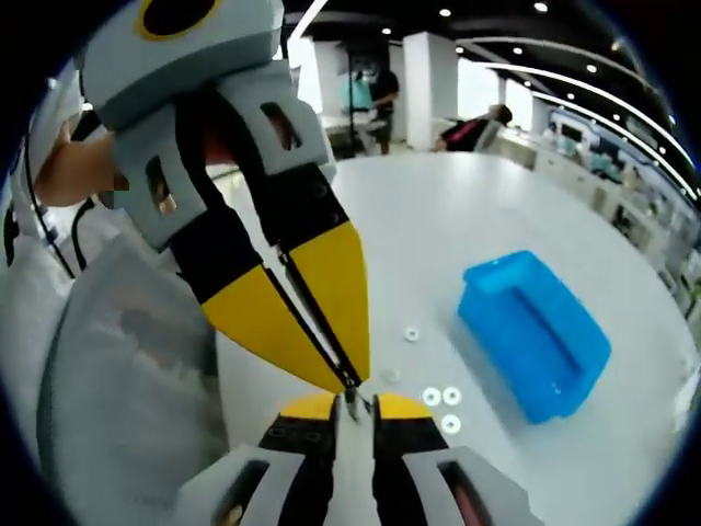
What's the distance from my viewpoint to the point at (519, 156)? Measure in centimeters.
248.1
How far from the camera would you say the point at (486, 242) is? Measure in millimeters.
331
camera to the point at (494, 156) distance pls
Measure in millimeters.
827
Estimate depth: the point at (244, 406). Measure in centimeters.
17.1
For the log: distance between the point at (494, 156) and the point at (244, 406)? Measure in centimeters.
121.7
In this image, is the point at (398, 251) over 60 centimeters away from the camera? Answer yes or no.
no
